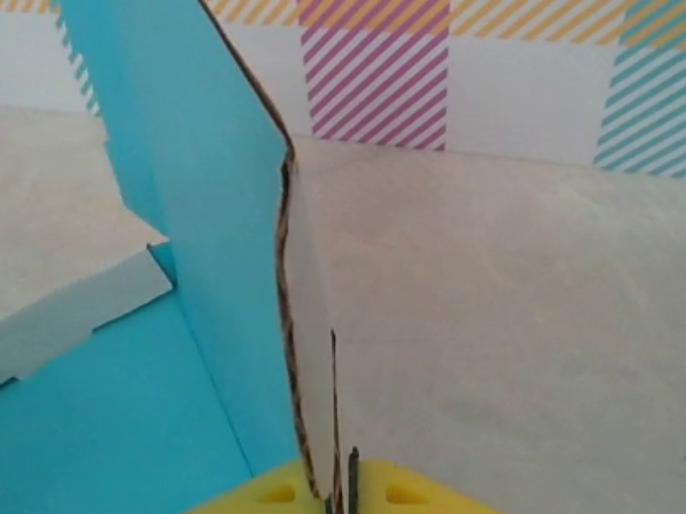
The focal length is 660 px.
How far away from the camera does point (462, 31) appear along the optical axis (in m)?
0.36

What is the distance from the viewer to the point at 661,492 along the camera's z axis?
249mm

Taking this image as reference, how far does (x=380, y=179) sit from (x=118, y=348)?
0.18m

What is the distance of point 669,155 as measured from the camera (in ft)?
1.22

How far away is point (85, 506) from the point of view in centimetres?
25.2

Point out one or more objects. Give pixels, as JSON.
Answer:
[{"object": "paper box", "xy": [208, 233]}]

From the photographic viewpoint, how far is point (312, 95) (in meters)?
0.41

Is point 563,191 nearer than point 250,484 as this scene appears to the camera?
No

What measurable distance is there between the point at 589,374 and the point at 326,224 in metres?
0.16

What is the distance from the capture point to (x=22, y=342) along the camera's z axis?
0.30 metres

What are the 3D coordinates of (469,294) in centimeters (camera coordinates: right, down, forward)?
(6.2, 1.8, 32.9)

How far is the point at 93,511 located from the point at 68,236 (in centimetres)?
18.4

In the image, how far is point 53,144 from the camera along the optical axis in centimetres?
45.7

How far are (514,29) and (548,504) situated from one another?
0.778 ft

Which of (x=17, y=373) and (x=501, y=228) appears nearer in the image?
(x=17, y=373)

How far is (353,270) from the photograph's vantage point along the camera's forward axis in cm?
34.6

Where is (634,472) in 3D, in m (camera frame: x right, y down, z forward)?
(0.113, 0.083, 0.256)

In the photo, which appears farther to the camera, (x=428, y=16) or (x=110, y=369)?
(x=428, y=16)
